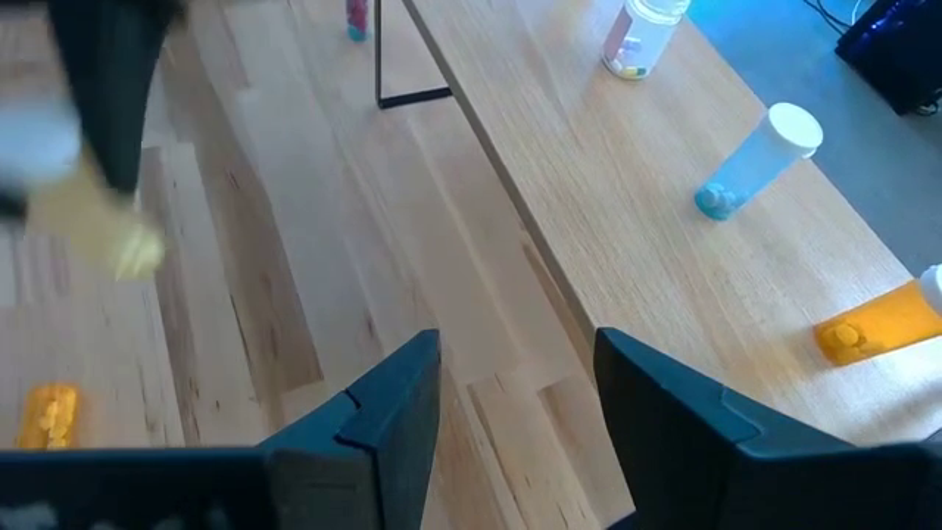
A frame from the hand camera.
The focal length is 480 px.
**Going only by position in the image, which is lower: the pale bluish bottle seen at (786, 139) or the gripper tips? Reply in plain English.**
In the image, the gripper tips appear lower than the pale bluish bottle seen at (786, 139).

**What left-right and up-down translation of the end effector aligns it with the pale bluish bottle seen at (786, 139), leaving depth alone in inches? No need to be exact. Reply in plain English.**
The horizontal and vertical correction to target the pale bluish bottle seen at (786, 139) is 5 inches to the right and 1 inch up.

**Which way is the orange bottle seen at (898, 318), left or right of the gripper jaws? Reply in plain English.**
To line up with the orange bottle seen at (898, 318), the gripper must shift right.

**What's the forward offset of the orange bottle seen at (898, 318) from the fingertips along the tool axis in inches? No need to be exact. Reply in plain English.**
Along the tool axis, the orange bottle seen at (898, 318) sits beyond the tool tip by 3 inches.

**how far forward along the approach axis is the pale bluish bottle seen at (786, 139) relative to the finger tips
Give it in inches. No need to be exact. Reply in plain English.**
Depth-wise, along the approach, the pale bluish bottle seen at (786, 139) lies in front of the fingers by 5 inches.

